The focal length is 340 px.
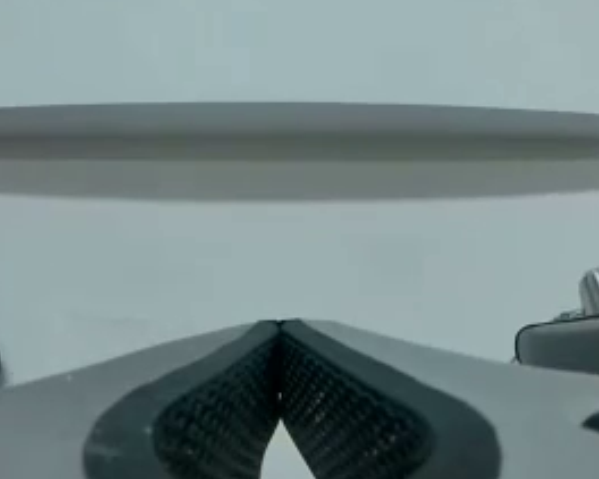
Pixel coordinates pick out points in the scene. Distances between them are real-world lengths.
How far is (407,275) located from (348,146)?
12.78 inches

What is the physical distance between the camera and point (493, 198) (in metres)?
0.804

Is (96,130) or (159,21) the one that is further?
(96,130)

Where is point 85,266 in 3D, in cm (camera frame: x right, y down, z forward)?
(-46.7, 7.8, 68.7)

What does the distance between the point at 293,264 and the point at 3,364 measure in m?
0.701

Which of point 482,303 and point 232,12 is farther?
point 482,303

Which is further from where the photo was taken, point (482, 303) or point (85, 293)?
point (482, 303)

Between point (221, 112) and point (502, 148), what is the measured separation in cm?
73.2

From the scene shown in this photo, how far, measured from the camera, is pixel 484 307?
75.2 centimetres

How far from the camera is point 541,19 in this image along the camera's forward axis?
0.760 m

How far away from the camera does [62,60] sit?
1.948 feet

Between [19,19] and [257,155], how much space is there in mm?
751

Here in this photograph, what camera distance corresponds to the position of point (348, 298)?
0.730 metres

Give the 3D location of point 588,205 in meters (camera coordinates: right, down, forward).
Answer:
(0.818, -0.053, 0.828)

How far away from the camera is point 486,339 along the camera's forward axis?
739 millimetres

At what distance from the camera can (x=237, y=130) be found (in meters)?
0.732

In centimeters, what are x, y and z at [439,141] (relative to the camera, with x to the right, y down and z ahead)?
(35.7, -23.4, 81.5)

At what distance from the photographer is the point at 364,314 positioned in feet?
2.387

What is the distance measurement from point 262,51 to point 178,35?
19.8 cm

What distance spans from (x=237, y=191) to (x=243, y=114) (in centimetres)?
17.5

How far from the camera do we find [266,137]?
0.771 metres
